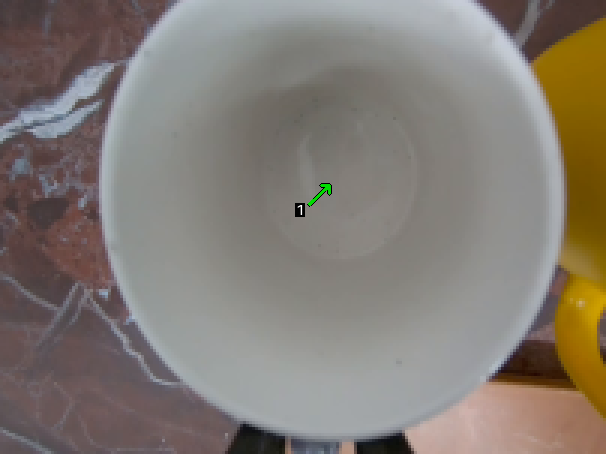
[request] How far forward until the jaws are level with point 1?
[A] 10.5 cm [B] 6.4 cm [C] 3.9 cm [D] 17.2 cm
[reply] B
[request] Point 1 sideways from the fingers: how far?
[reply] right by 0.6 cm
